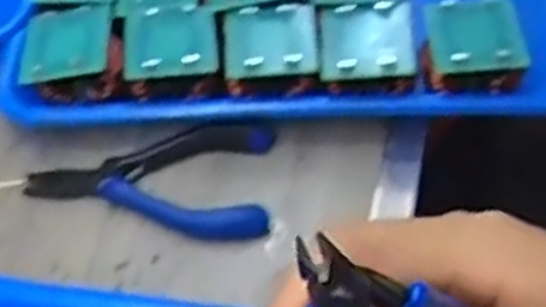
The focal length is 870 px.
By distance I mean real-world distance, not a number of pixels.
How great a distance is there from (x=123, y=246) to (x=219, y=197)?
2.07 inches

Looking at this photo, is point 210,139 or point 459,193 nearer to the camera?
point 210,139

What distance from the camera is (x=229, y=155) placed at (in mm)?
452

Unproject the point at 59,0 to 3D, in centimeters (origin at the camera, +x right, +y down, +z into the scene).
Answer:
(-11.5, -8.2, 46.5)

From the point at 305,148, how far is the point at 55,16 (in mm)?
152

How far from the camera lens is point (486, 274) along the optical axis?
205mm

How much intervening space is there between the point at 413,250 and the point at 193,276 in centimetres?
23.6

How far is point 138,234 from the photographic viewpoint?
436 millimetres

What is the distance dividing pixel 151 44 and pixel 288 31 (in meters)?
0.071

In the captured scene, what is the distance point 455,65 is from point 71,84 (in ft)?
0.666

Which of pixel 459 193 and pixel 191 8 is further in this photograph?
pixel 459 193

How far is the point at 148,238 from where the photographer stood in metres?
0.435

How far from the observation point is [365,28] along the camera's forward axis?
44.7 centimetres

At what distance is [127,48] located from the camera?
0.450 m

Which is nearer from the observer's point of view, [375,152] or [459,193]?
[375,152]

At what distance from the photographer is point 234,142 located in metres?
0.456

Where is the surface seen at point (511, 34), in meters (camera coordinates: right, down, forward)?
(0.120, -0.060, 0.437)

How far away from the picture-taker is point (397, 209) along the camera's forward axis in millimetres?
444

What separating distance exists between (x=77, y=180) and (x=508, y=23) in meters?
0.236

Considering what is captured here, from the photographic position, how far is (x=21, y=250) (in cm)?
44.1

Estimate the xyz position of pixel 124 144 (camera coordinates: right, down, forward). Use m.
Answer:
(-0.078, -0.005, 0.461)
